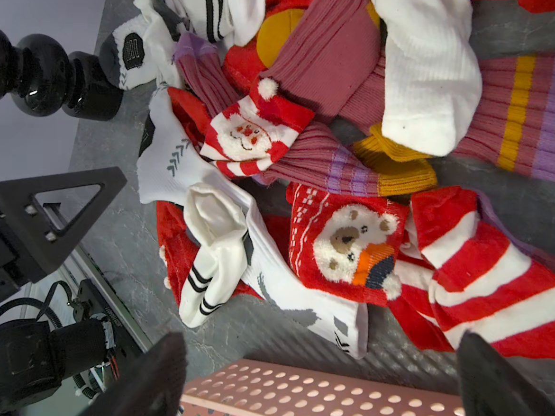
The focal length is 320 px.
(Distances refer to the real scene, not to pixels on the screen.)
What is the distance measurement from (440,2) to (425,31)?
0.064ft

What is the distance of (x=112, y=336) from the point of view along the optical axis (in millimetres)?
514

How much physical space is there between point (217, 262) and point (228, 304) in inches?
2.41

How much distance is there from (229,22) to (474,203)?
0.274 meters

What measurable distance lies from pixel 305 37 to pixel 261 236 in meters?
0.153

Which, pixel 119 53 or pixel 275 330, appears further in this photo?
pixel 119 53

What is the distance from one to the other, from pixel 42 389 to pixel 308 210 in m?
0.401

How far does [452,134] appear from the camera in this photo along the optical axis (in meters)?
0.181

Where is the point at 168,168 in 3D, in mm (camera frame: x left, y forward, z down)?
(107, 335, -39)

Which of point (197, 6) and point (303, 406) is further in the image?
point (197, 6)

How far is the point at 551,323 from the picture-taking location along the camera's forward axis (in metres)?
0.159

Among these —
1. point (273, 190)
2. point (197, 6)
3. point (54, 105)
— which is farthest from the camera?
point (54, 105)

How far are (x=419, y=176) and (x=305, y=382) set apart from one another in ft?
0.597

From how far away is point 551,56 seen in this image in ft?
0.568

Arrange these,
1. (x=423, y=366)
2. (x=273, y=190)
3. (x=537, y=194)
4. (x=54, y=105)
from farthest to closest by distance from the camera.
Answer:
(x=54, y=105) → (x=273, y=190) → (x=423, y=366) → (x=537, y=194)

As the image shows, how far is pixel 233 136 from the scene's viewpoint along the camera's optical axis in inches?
11.26

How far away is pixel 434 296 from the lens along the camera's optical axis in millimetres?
207

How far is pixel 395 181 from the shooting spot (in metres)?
0.214

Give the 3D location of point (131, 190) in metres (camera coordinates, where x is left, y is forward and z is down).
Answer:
(0.207, 0.492, -0.027)

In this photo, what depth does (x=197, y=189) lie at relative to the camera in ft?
0.981

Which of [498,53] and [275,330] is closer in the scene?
[498,53]

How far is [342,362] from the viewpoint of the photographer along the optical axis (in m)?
0.284

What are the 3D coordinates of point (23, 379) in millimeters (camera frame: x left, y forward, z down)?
(286, 426, 179)
